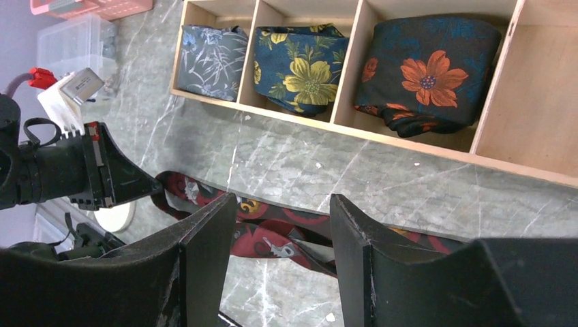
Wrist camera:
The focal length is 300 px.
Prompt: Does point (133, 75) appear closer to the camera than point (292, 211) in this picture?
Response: No

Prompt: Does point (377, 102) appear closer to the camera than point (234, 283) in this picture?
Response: Yes

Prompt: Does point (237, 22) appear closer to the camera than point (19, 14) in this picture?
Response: Yes

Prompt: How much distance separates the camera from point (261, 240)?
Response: 12.9 inches

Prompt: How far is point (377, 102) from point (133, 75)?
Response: 16.8 inches

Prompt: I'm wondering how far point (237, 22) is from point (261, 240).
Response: 10.3 inches

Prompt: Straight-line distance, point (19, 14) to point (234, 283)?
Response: 25.2 inches

